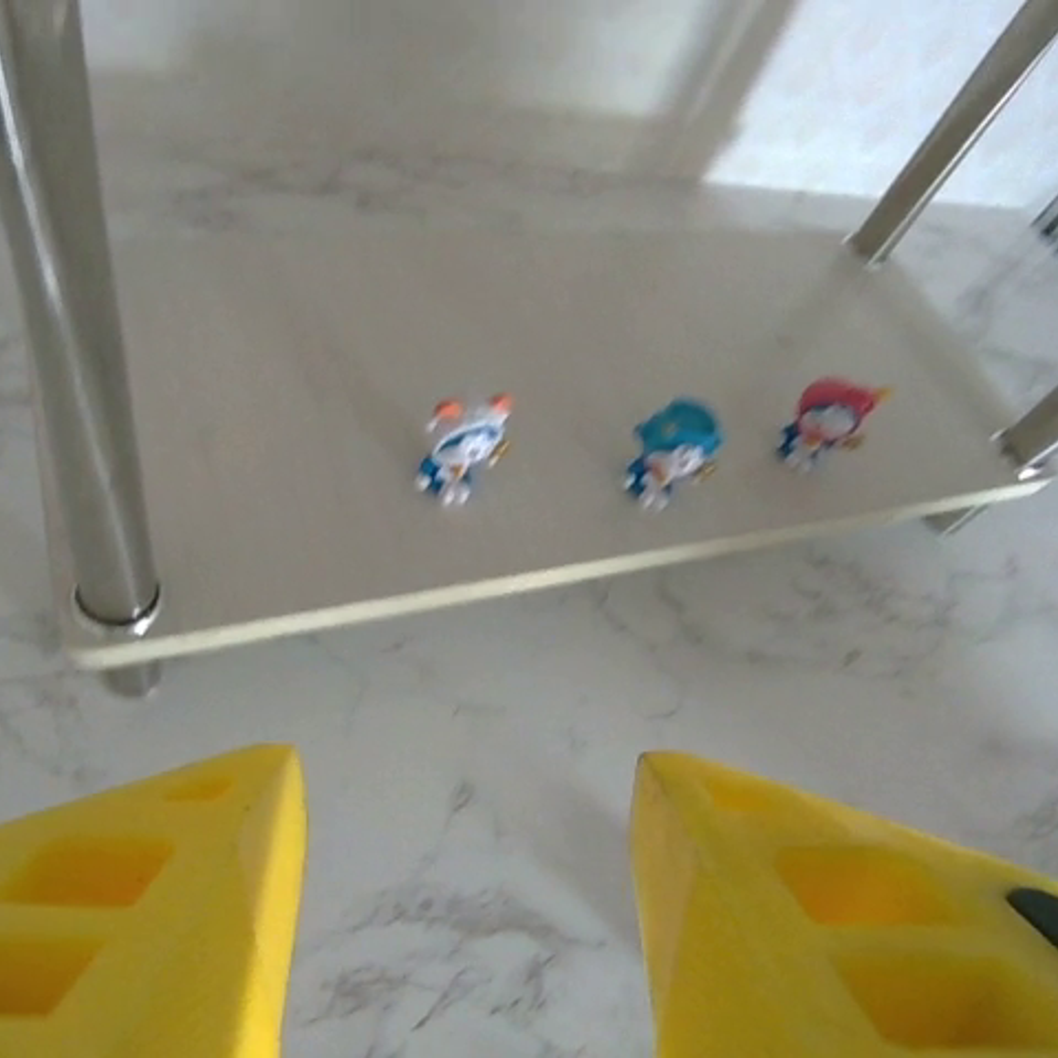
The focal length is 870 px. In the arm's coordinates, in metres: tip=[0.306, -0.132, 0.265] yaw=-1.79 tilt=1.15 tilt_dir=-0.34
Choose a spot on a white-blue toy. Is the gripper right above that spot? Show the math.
White-blue toy: at (463, 448)
Going straight down, the gripper lands at: (279, 1022)
Error right in the picture ≈ 0.036 m
Error up in the picture ≈ 0.183 m
Picture right, in the arm's axes = (cos(yaw), sin(yaw)) = (cos(-1.79), sin(-1.79)) = (-0.217, -0.976)
Picture up, in the arm's axes = (-sin(yaw), cos(yaw)) = (0.976, -0.217)
Move = error right × picture right + error up × picture up = 0.036 × (-0.217, -0.976) + 0.183 × (0.976, -0.217) = (0.171, -0.075) m
Goal = tip + move = (0.306, -0.132) + (0.171, -0.075) = (0.477, -0.207) m
Distance to move = √(0.171² + (-0.075)²) = 0.187 m
Lined up (within 0.02 m)? 0.187 ≥ 0.02, so no
